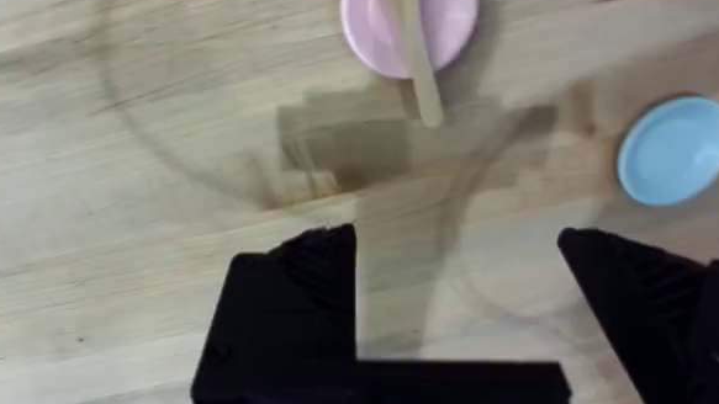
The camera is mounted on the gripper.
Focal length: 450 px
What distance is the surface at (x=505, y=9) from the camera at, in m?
0.275 m
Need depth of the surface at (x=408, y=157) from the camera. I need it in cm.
31.3 cm
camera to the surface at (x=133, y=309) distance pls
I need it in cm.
35.0 cm
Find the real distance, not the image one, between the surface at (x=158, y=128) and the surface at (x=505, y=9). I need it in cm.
23.1 cm
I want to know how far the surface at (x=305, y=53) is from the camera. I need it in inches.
10.9 in
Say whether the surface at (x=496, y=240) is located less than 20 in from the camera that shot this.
yes
